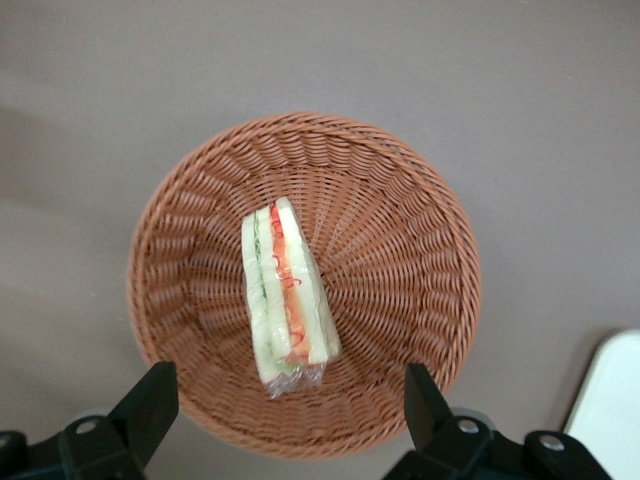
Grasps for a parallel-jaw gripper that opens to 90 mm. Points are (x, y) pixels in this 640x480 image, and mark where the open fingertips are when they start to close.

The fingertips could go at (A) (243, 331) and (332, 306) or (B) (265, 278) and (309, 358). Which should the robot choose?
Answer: A

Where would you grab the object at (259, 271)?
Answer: [[239, 325], [335, 313]]

